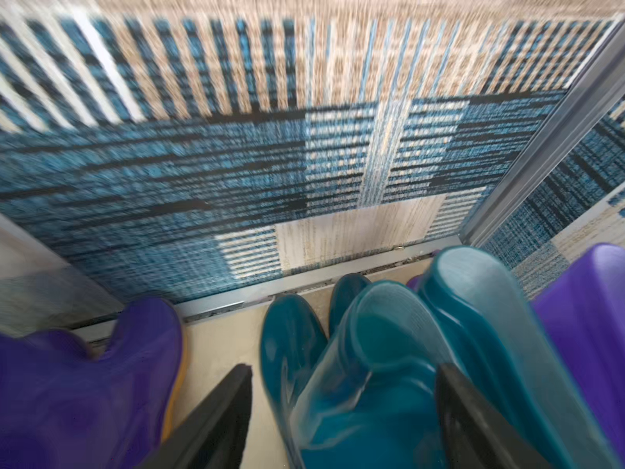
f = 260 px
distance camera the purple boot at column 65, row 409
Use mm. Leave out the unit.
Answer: 182
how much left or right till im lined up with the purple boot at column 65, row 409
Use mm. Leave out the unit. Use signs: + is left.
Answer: +194
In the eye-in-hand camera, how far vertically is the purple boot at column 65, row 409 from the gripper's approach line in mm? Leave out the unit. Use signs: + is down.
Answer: +96
